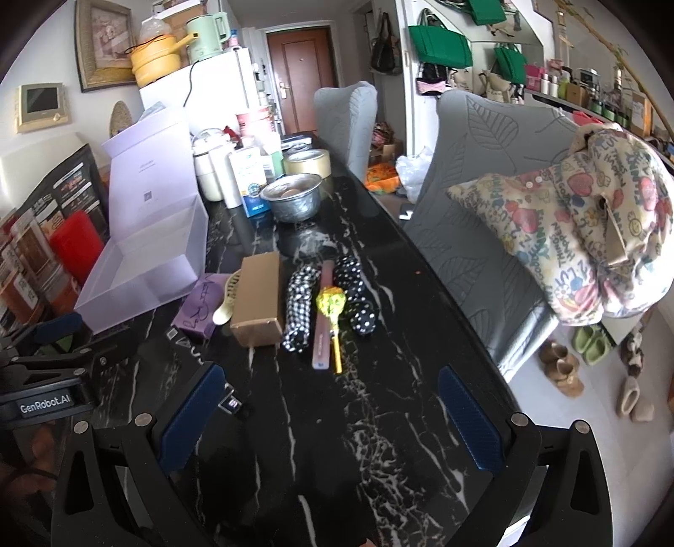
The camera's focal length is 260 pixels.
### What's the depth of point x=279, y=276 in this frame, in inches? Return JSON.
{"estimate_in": 10.1}

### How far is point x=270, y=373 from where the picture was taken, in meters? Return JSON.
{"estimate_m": 0.222}

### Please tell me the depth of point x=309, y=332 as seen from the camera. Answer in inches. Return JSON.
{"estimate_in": 9.6}

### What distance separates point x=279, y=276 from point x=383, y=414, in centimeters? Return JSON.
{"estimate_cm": 16.2}

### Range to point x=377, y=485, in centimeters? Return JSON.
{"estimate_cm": 14.3}

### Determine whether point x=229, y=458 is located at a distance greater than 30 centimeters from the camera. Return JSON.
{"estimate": false}

